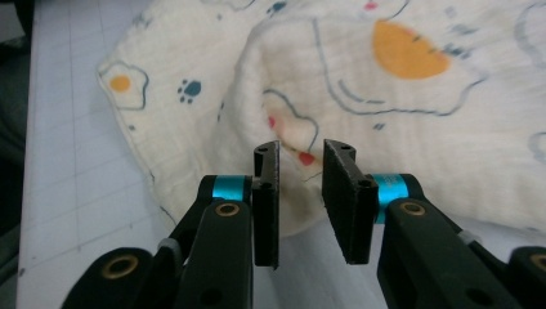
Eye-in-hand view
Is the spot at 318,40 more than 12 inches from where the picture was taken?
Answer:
no
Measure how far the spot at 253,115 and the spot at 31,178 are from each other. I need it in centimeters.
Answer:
12.2
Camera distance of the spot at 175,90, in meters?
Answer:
0.158
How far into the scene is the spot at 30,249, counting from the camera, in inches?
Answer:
4.9
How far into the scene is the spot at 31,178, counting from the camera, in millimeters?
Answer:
144
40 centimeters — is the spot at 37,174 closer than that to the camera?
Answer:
yes
